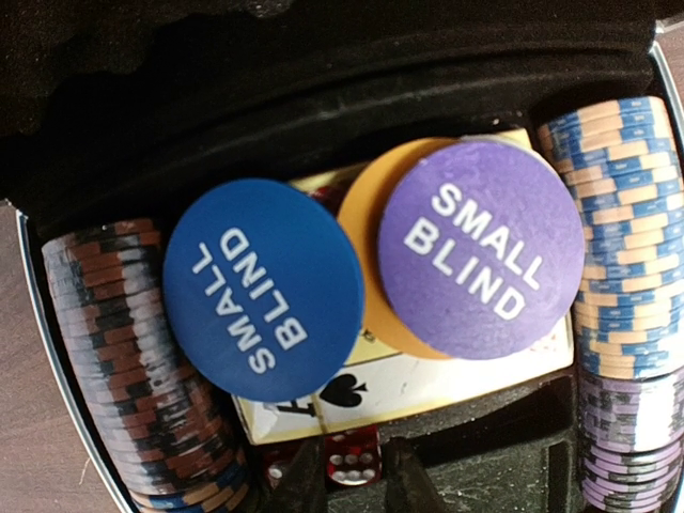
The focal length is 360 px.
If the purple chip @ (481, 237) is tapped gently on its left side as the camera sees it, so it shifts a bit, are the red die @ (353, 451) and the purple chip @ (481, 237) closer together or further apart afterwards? further apart
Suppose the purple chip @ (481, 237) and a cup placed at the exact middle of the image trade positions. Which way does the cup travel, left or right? right
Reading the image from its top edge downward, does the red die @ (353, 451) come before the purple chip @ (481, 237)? no
